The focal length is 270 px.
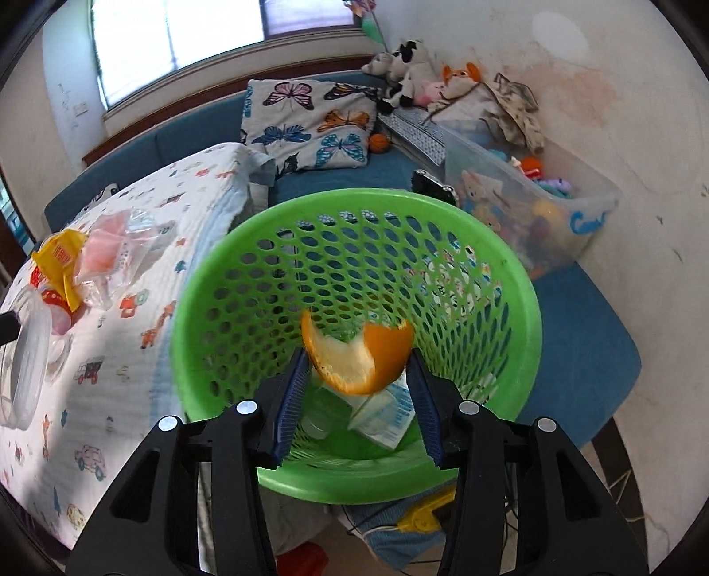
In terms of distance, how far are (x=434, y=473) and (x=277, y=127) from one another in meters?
1.191

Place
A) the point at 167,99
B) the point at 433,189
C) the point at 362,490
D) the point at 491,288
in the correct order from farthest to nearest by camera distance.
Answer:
the point at 167,99 > the point at 433,189 > the point at 491,288 > the point at 362,490

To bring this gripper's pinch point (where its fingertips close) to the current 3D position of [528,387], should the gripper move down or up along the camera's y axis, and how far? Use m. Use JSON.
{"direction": "down", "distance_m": 0.021}

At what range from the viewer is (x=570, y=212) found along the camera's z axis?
362 mm

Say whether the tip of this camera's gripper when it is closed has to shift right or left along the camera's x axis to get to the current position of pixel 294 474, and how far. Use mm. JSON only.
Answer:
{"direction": "left", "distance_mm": 32}

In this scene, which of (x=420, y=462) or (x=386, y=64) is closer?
(x=420, y=462)

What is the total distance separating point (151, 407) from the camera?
5.30 inches

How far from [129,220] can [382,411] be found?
1.219 feet

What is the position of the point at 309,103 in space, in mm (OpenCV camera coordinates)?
(-200, -761, 946)

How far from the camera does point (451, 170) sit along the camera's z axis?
25.98 inches

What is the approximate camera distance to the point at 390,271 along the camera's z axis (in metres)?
0.322

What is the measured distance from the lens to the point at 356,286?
0.350 meters

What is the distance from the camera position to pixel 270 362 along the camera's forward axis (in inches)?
11.74

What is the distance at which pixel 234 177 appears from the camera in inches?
14.48

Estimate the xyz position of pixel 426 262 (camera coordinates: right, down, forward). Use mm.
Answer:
(74, -25, 287)

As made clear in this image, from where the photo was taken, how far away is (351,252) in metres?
0.314

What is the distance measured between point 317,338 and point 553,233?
0.523 meters

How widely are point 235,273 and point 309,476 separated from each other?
19.1 centimetres

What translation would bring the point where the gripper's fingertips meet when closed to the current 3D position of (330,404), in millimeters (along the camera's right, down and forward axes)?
(-36, 117, 200)

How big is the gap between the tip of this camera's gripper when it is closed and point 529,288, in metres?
0.135

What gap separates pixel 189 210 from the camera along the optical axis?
11.75 inches

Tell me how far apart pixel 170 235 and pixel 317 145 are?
860 mm

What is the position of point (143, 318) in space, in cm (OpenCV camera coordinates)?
(-19.0, 2.9, 18.7)

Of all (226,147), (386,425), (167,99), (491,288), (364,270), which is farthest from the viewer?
(167,99)

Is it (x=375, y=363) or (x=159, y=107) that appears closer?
(x=375, y=363)

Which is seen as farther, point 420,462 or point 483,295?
point 483,295
